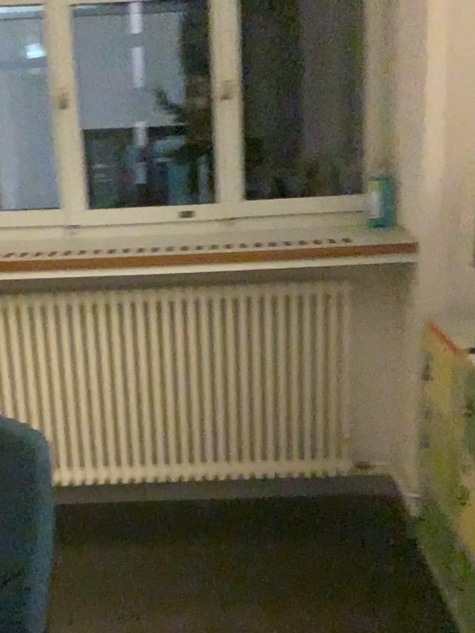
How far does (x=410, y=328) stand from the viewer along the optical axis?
3070 millimetres

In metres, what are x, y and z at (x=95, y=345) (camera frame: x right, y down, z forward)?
(-0.52, 0.11, 3.27)

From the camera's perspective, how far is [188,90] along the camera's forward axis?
330 centimetres

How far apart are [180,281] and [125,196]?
0.40 metres

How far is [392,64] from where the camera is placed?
117 inches

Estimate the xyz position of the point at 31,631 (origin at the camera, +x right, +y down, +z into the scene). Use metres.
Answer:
(-0.32, 0.48, 1.35)

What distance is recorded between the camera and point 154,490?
3.40m

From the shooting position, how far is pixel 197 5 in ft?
10.7

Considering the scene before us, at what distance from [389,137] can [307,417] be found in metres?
1.04

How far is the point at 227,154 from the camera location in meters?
3.27

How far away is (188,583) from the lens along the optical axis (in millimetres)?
2866

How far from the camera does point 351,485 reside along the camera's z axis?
11.2 feet

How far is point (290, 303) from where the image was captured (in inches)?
129

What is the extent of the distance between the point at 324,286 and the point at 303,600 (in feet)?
3.67

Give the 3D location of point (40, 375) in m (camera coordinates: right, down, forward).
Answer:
(-0.72, 0.22, 3.27)

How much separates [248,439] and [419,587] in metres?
0.87
